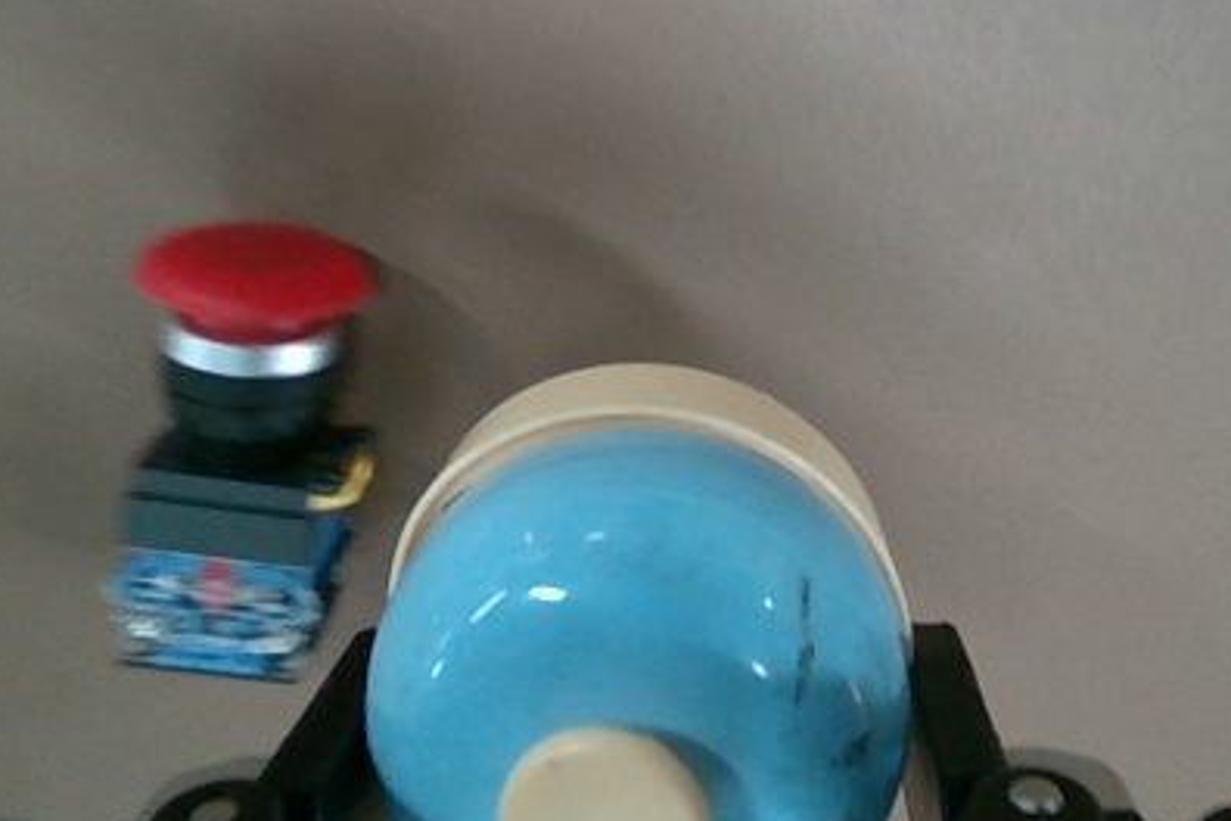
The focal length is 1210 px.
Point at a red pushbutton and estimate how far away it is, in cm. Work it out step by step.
Position in the image: (240, 281)
Edges: (138, 284), (371, 284)
Span in the image = 371 - 138 = 233 px
Physical span ≈ 3.8 cm
Distance = focal length × physical span / span in the image = 1210 × 3.8 / 233 = 19.7 cm
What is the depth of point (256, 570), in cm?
21.1
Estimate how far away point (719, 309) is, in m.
0.235
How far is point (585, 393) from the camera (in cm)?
13.6
